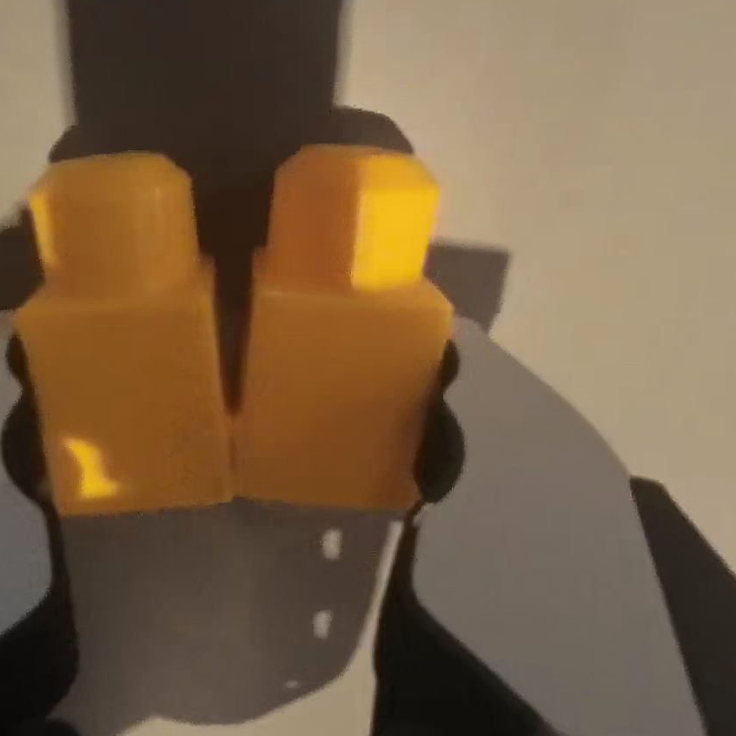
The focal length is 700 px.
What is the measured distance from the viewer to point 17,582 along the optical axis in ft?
0.220

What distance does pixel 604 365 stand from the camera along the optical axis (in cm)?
15.8

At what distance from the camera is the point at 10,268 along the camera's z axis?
0.127 m

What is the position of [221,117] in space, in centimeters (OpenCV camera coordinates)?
(-2.7, -4.6, 12.4)

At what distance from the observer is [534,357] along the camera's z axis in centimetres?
15.4

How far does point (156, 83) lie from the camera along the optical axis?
12.0cm

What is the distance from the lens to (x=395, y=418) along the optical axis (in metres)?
0.118

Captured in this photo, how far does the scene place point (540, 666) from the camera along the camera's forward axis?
71 millimetres

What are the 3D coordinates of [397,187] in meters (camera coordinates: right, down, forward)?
(0.003, -0.027, 0.108)

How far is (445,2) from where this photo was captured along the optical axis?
125 mm

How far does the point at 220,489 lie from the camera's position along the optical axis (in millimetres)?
118
